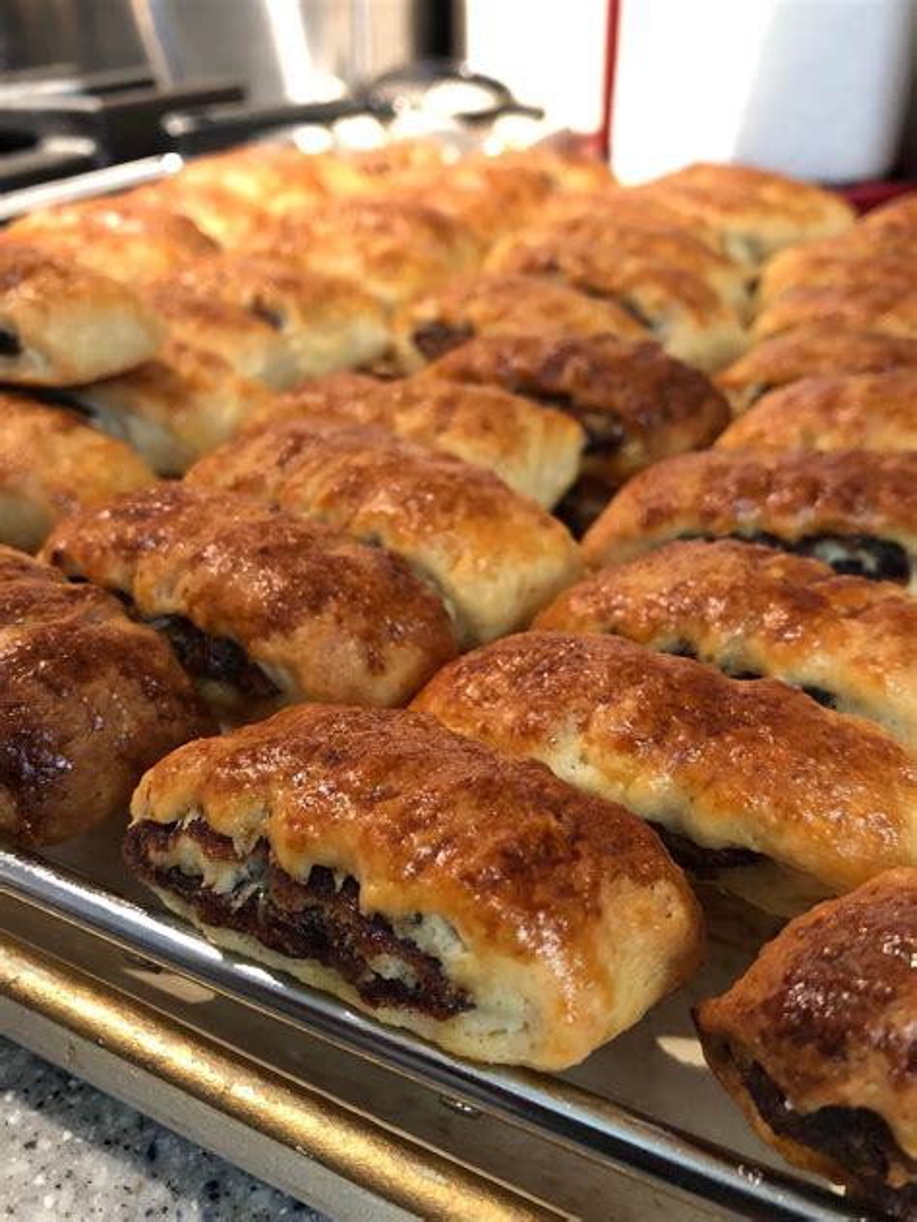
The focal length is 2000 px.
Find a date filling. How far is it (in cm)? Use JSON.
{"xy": [298, 917], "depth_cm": 24.2}
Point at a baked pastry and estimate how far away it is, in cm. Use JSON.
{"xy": [420, 880], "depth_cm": 23.4}
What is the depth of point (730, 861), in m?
0.261
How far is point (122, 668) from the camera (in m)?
0.285
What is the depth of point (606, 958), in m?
0.235
